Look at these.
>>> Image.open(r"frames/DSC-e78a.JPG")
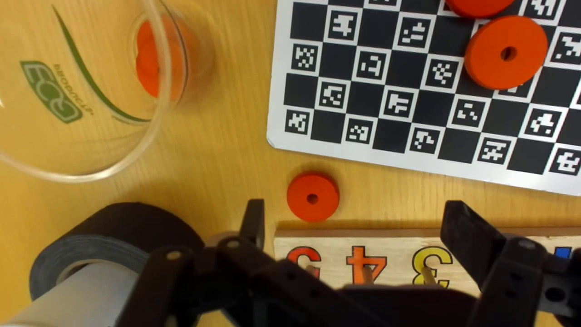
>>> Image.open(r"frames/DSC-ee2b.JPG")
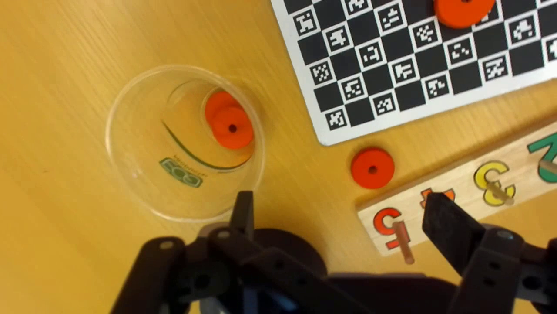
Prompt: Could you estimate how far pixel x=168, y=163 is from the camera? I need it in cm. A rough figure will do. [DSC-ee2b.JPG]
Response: ~23 cm

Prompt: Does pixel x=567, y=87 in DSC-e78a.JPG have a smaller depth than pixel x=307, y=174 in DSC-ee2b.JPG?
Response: yep

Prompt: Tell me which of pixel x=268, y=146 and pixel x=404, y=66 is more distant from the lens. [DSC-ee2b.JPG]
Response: pixel x=268, y=146

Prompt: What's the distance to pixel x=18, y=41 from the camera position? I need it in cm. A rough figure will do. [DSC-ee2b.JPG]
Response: ~29 cm

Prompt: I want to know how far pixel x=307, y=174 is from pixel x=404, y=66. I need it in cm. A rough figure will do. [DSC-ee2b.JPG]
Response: ~12 cm

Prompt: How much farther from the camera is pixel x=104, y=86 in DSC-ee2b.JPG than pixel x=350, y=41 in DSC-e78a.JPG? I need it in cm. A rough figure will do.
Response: 10 cm

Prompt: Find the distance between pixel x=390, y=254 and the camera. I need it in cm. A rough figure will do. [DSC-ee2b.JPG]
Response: ~30 cm

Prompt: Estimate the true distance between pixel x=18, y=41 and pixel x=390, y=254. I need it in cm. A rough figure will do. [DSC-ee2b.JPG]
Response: ~39 cm

